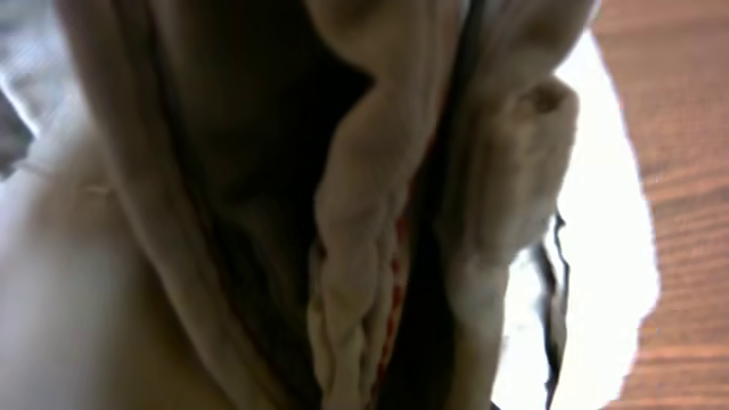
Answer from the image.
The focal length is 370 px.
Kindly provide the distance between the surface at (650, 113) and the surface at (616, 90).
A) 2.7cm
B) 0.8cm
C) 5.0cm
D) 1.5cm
A)
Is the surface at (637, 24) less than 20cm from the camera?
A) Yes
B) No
B)
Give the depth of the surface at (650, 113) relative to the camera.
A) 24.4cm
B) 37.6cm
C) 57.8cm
A)
